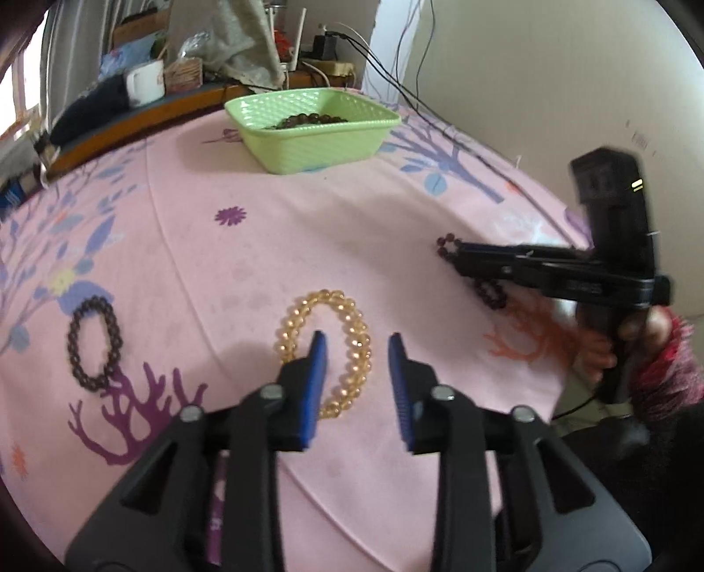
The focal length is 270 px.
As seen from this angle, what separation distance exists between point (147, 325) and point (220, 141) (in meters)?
0.267

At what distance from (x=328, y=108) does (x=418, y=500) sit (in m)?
0.436

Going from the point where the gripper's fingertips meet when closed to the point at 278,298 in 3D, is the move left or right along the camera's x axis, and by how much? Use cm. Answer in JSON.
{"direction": "left", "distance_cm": 4.7}

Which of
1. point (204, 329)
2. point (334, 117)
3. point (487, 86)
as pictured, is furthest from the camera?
point (487, 86)

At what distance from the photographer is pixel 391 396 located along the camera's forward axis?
132 millimetres

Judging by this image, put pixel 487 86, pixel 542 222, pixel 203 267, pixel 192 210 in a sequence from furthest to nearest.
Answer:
pixel 487 86
pixel 542 222
pixel 192 210
pixel 203 267

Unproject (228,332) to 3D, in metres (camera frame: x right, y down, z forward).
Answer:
(-0.072, 0.031, 0.138)

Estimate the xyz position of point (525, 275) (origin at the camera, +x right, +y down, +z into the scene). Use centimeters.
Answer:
(10.6, -0.2, 14.8)

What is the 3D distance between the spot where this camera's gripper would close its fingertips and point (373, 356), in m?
0.020

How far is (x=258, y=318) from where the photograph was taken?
0.482 ft

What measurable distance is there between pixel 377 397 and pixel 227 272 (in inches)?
4.73

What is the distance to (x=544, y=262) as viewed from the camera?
0.137 m

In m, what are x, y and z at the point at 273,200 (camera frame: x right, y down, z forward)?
(-0.070, -0.065, 0.215)

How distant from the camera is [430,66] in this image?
492 mm

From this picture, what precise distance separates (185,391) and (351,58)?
0.689 m

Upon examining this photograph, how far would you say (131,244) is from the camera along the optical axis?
16.2 centimetres

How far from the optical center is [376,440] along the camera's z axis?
0.381ft

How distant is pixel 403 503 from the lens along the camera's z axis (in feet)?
0.314

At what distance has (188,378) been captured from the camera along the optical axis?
0.116m

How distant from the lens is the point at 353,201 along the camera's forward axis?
23.0 cm

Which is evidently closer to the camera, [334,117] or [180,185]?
[180,185]

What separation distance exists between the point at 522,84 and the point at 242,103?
51.5 cm

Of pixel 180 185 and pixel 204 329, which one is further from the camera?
pixel 180 185

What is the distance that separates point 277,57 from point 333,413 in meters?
0.547

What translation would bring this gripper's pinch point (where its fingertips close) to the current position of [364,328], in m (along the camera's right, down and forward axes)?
(0.005, -0.006, 0.024)

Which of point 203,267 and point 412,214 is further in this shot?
point 412,214

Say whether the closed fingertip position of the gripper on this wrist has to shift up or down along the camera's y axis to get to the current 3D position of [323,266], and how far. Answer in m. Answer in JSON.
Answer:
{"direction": "up", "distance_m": 0.043}
